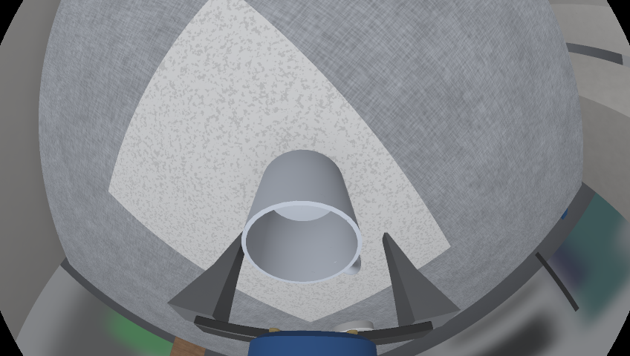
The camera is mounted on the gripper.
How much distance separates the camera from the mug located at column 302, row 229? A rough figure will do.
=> The depth is 0.20 m.
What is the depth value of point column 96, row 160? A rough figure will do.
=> 0.17 m.
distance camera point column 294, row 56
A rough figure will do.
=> Close to 0.15 m.
